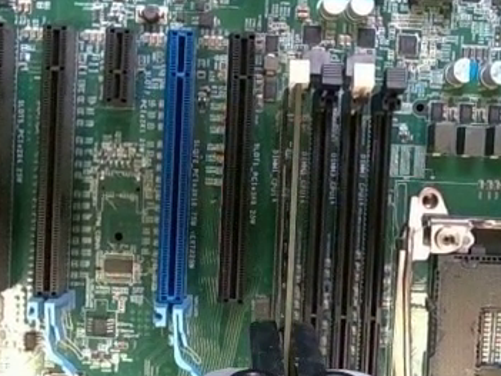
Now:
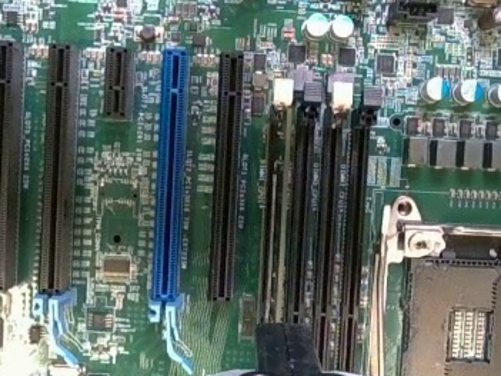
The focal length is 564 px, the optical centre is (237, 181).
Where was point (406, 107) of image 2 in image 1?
[430, 92]
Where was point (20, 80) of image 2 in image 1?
[13, 65]
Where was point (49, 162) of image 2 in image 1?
[44, 153]
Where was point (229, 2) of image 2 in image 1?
out of view
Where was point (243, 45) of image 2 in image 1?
[253, 25]
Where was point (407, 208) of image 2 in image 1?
[433, 200]
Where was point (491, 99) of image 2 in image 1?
out of view
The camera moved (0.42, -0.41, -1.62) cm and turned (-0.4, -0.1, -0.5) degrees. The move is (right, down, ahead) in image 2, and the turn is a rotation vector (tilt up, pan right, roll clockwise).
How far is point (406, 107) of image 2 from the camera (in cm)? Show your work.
Match in image 1: (430, 92)
Lens distortion: small
Corrected for the turn = (430, 92) rotated by (0.4, 0.1, 0.5) degrees = (432, 90)
Shift in x = 432 − 406 = 26 px
Pixels from centre = 432 − 237 = 195 px
Depth = (focal length × move right − pixels from centre × move ahead) / shift = (564 × 0.42 − 195 × (-1.62)) / 26 = (236.88 − (-315.9)) / 26 = 552.78 / 26 = 21.3 cm
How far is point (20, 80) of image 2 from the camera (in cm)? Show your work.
Match in image 1: (13, 65)
Lens distortion: small
Corrected for the turn = (13, 65) rotated by (0.4, 0.1, 0.5) degrees = (15, 59)
Shift in y = 59 − 80 = -21 px
Pixels from centre = 59 − 181 = -122 px
Depth = (focal length × move down − pixels from centre × move ahead) / shift = (564 × (-0.41) − (-122) × (-1.62)) / (-21) = (-231.24 − 197.64) / (-21) = -428.88 / (-21) = 20.4 cm
